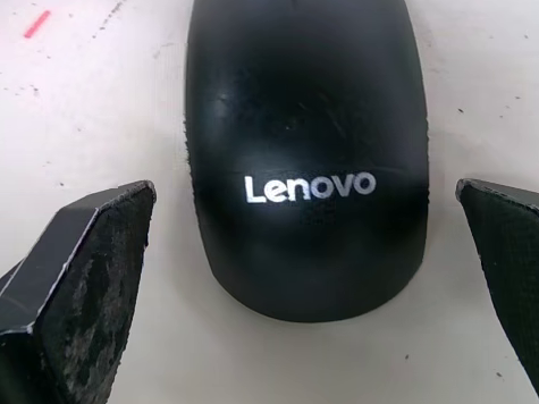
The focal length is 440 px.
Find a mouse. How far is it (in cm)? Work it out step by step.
Pixel: (306, 108)
Edges: (185, 127), (425, 121)
Span in the image = sqrt((425 - 185)**2 + (127 - 121)**2) = 240 px
Real span ~ 5.5 cm
Distance from the camera = focal length * real span / span in the image = 440 * 5.5 / 240 = 10.1 cm
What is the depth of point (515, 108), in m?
0.11
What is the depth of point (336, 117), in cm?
9.3
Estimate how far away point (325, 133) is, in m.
0.09
